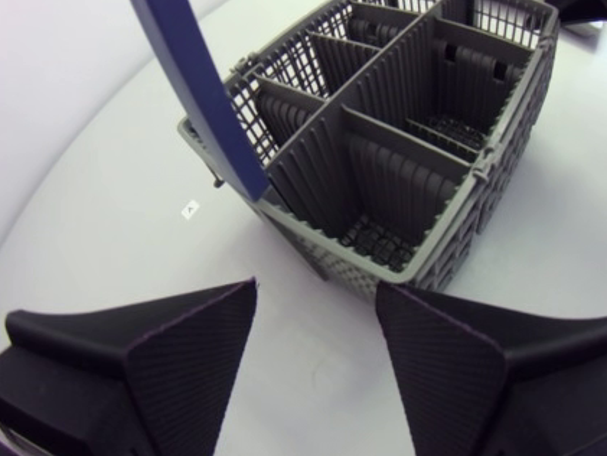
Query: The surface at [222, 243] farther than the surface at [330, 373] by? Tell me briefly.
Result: 0.07 m.
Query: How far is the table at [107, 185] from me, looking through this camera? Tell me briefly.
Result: Estimated at 0.37 m.
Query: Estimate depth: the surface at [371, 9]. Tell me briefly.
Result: Approximately 0.20 m.
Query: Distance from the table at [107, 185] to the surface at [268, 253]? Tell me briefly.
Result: Around 0.27 m.
